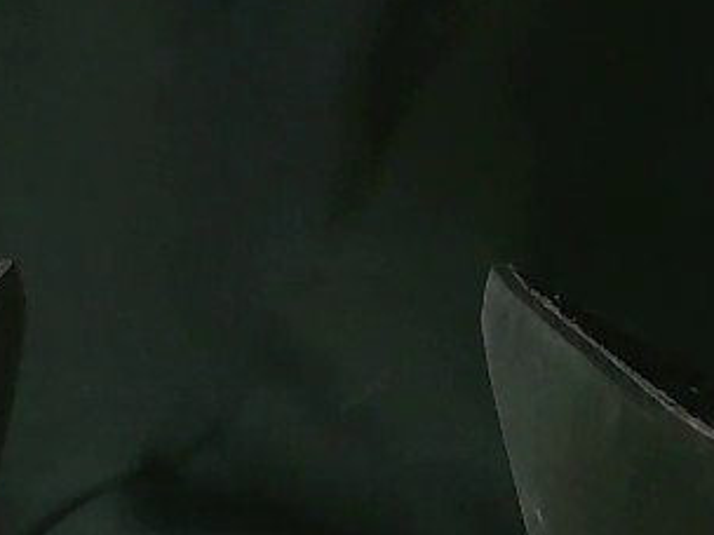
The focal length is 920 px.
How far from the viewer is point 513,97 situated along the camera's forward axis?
145 mm

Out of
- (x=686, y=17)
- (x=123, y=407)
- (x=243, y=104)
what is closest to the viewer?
(x=686, y=17)

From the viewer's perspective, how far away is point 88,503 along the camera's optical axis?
0.303 meters

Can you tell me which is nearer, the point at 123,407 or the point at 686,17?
the point at 686,17

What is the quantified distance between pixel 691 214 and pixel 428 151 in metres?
0.044

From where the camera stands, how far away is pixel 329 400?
212 mm

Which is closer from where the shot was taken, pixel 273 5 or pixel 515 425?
pixel 515 425

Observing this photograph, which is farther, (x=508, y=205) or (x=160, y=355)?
(x=160, y=355)

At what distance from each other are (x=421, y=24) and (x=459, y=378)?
0.072 m

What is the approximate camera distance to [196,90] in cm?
18.8

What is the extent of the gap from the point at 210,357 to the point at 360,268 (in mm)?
63

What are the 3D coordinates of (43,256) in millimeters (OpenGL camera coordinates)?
(-89, 3, -256)

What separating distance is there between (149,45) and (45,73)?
0.041 metres

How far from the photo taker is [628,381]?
0.100m

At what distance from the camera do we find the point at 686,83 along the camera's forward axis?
0.129 m

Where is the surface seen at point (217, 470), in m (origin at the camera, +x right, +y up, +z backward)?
(-0.038, -0.054, -0.254)

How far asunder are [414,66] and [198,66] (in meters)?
0.053

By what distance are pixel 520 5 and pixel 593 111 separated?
1.9cm

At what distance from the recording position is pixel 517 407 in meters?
0.136

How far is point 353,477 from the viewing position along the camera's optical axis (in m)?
0.220

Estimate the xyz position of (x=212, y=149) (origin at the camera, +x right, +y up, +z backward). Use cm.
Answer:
(-3.1, 2.5, -19.4)

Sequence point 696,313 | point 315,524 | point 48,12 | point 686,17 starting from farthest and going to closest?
point 315,524 → point 48,12 → point 696,313 → point 686,17

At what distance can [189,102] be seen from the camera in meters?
0.191
